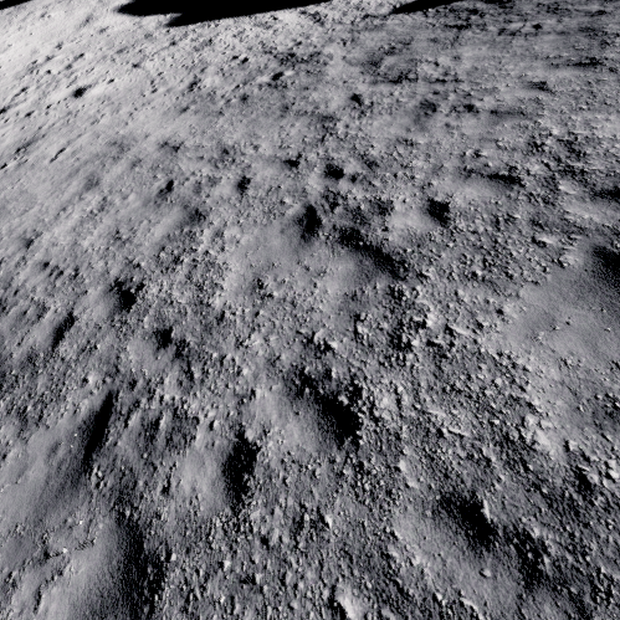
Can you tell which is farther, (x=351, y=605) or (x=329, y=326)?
(x=329, y=326)

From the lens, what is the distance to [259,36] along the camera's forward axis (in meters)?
18.2

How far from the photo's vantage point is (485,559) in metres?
2.67

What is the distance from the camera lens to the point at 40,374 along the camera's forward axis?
18.3 feet

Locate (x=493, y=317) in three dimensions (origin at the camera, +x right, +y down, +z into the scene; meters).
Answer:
(1.86, 0.07, 3.98)

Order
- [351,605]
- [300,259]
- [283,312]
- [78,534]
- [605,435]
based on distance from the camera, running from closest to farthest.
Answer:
[351,605] → [605,435] → [78,534] → [283,312] → [300,259]

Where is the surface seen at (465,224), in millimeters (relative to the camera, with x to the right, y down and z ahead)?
(2016, -1111, 5117)

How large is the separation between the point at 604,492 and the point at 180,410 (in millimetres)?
3854

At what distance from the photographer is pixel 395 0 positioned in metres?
17.6

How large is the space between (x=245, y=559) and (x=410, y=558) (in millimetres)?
1301

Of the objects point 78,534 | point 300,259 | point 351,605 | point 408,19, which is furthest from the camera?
point 408,19

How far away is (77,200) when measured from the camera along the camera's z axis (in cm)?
947

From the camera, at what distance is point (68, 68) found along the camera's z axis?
1909cm

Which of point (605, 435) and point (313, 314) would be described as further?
point (313, 314)

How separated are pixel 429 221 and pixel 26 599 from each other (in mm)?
5857

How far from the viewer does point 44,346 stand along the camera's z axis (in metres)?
6.01

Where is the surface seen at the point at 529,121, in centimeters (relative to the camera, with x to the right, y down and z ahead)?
(360, -309, 645)

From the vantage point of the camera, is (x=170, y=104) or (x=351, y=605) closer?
(x=351, y=605)

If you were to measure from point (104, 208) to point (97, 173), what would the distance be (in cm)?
229

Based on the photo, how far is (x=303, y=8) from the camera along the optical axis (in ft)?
69.5

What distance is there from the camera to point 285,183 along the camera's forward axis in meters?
7.46

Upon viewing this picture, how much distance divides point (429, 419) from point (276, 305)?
2.46 meters

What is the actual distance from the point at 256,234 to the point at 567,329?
455 centimetres
